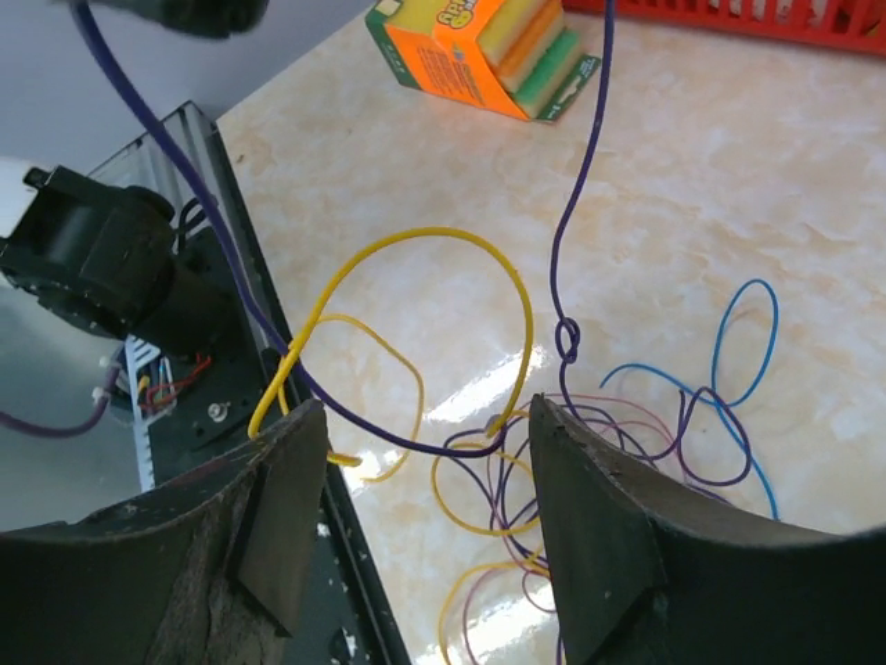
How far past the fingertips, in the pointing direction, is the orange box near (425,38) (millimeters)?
331 mm

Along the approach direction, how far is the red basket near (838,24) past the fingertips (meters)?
0.260 m

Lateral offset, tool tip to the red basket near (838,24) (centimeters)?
Right by 23.5 cm

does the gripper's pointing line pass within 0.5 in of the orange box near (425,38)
No

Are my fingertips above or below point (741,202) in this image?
Below

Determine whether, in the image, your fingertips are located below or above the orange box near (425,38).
Below

